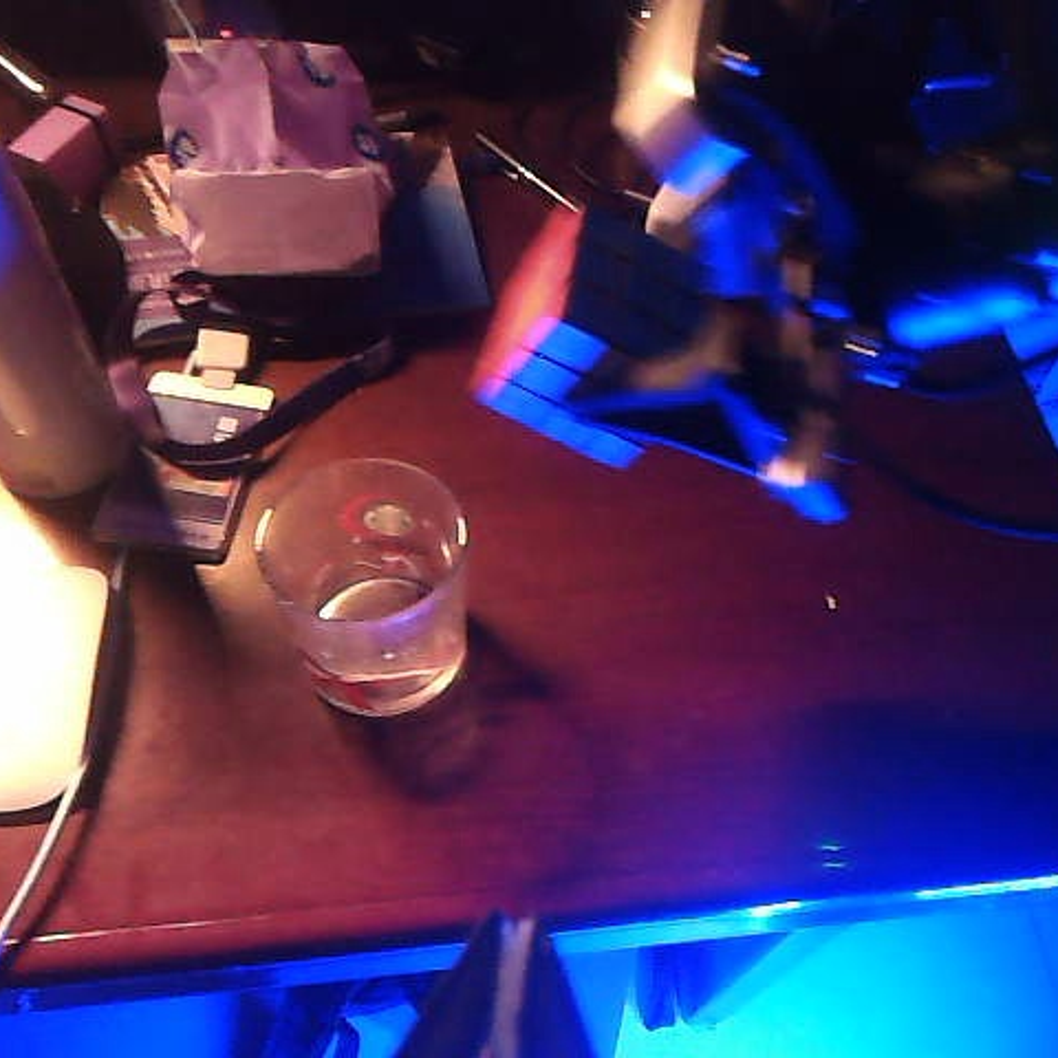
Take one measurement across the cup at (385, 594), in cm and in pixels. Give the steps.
Real size ≈ 11.3 cm
Endpoints: (325, 466), (433, 695)
Size in pixels = sqrt((433 - 325)^2 + (695 - 466)^2) = 253 px
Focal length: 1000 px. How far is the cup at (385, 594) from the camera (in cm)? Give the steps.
Distance = focal length * real size / size in pixels = 1000 * 11.3 / 253 = 44.7 cm
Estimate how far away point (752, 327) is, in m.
0.29
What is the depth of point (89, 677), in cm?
43.2
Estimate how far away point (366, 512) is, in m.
0.43
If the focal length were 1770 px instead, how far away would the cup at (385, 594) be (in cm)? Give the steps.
Distance = focal length * real size / size in pixels = 1770 * 11.3 / 253 = 79.1 cm
